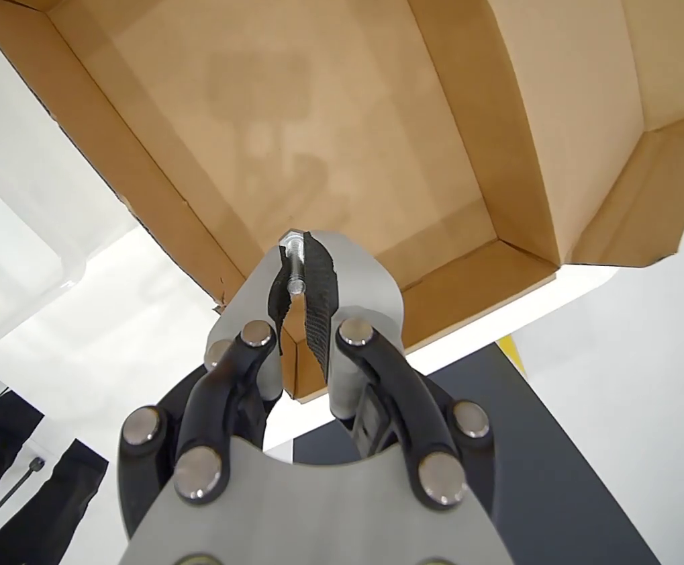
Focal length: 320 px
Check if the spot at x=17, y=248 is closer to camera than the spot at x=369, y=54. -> no
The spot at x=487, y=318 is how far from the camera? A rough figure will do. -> 328mm
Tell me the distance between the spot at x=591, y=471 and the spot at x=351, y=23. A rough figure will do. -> 896mm
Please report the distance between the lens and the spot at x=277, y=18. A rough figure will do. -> 187mm
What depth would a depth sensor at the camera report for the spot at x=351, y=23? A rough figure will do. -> 195mm
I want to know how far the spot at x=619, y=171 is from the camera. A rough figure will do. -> 258mm
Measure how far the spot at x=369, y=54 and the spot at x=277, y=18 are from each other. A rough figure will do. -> 64mm
